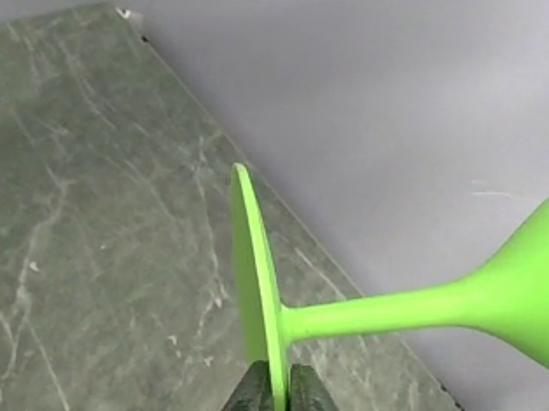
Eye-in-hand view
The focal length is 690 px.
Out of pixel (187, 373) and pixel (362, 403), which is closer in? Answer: pixel (187, 373)
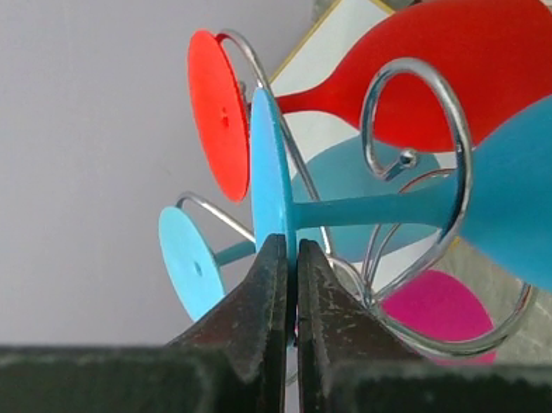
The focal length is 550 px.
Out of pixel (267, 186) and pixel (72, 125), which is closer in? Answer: pixel (267, 186)
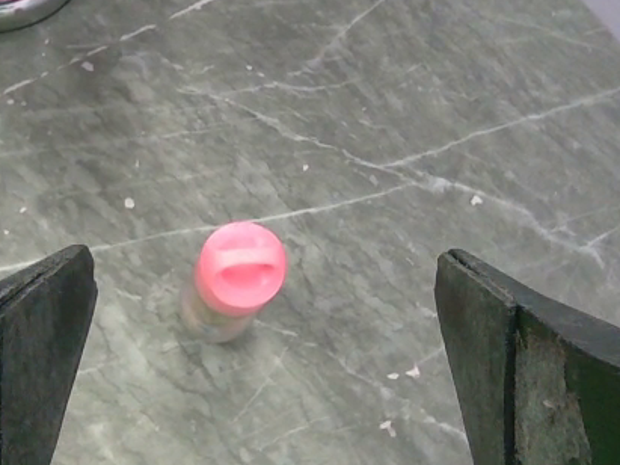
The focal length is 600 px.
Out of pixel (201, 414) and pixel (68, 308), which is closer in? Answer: pixel (68, 308)
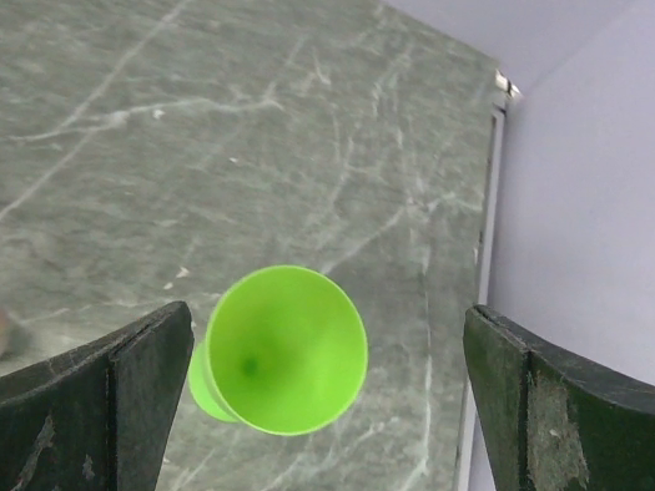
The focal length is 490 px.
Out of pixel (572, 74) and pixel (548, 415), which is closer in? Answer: pixel (548, 415)
